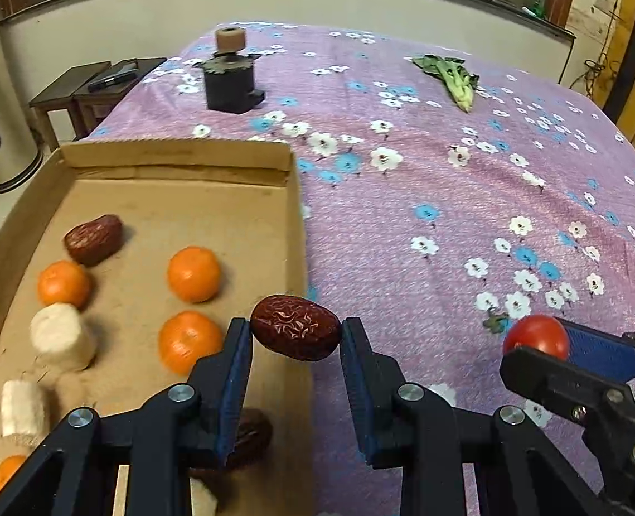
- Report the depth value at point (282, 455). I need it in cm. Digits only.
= 15.0
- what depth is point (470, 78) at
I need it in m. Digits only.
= 0.451
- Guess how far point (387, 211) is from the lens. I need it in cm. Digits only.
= 26.7
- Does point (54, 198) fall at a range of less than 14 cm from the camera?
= nope
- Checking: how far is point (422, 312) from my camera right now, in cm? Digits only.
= 21.2
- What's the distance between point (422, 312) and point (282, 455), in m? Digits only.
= 0.121
